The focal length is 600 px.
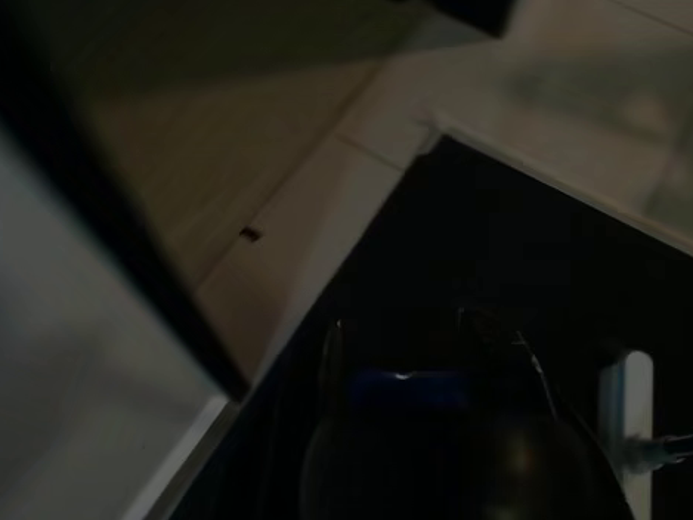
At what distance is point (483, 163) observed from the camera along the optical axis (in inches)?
36.16

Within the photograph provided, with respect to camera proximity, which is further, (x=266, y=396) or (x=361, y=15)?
(x=361, y=15)

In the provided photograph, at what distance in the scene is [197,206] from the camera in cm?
89.4

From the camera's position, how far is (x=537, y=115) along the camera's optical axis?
38.10 inches

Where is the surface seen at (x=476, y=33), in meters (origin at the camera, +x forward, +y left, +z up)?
(1.042, -0.231, 0.402)

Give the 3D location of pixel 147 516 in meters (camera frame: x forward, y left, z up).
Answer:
(0.715, 0.236, -0.303)

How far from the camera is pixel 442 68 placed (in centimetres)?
100.6

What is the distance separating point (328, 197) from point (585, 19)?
1.935 feet

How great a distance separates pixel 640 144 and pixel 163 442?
831mm

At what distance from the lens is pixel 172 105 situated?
96.6cm

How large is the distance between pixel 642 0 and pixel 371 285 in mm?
765

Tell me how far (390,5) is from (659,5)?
0.493 m

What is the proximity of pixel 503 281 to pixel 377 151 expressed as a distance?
280mm

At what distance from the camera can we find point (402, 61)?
1.011m

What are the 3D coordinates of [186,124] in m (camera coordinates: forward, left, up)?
(0.952, 0.257, 0.218)

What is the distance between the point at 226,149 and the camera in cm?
93.4

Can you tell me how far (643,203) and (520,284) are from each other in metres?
0.251

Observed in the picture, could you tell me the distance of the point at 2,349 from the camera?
0.420 m

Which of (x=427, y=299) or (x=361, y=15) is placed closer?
(x=427, y=299)

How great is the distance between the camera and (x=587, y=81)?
0.998 m
